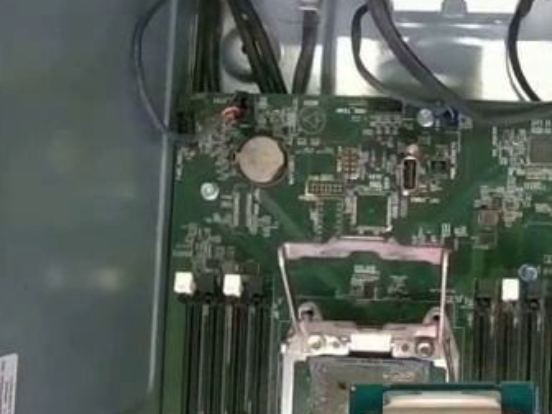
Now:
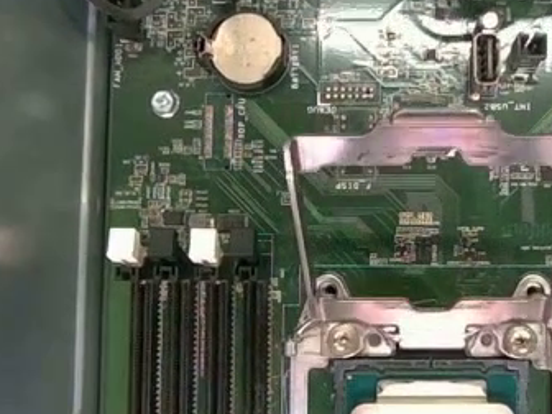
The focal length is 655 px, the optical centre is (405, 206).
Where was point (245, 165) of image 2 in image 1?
[258, 231]
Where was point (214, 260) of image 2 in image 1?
[238, 293]
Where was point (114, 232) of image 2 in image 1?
[178, 274]
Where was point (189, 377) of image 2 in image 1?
[220, 363]
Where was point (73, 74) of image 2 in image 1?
[154, 175]
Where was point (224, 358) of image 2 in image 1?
[242, 353]
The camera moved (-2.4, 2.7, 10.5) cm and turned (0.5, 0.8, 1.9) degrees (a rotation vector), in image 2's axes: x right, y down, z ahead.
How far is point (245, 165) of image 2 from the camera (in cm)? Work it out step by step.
In image 1: (258, 231)
Lens distortion: small
With the camera's turn undone = (258, 231) rotated by (-0.5, -0.8, -1.9) degrees = (249, 242)
Shift in y = 242 - 165 = 77 px
Pixels from centre = 242 - 206 = 36 px
Depth = (focal length * move down - pixels from centre * move ahead) / shift = (655 * 2.7 - 36 * 10.5) / 77 = (1768.5 - 378) / 77 = 1390.5 / 77 = 18.1 cm
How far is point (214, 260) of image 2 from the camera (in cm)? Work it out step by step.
In image 1: (238, 293)
Lens distortion: small
With the camera's turn undone = (238, 293) rotated by (-0.5, -0.8, -1.9) degrees = (231, 305)
Shift in y = 305 - 260 = 45 px
Pixels from centre = 305 - 206 = 99 px
Depth = (focal length * move down - pixels from centre * move ahead) / shift = (655 * 2.7 - 99 * 10.5) / 45 = (1768.5 - 1039.5) / 45 = 729 / 45 = 16.2 cm
